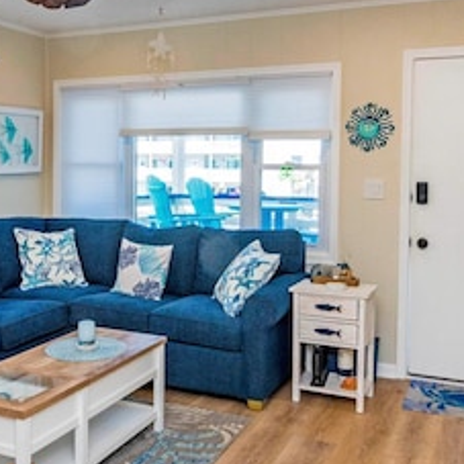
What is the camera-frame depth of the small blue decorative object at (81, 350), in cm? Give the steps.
Opposite edges: (45, 349), (127, 349)
Physical size across the line of sight ≈ 38.9 cm
Size in the image = 127 - 45 = 82 px
Focal length ≈ 620 px
Depth = focal length · physical size / size in the image = 620 · 38.9 / 82 = 294.1 cm
